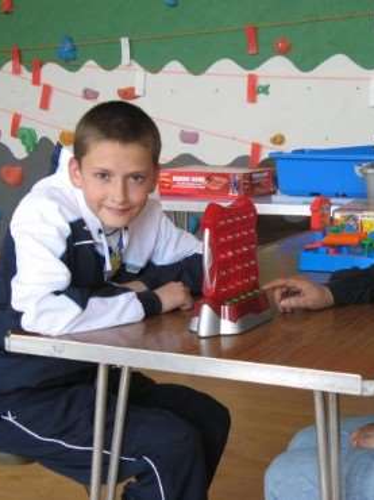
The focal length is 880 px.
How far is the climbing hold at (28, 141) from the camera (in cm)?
558.6
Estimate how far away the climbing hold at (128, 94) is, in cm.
522.7
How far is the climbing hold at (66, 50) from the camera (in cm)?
532.8
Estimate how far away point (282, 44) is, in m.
4.828
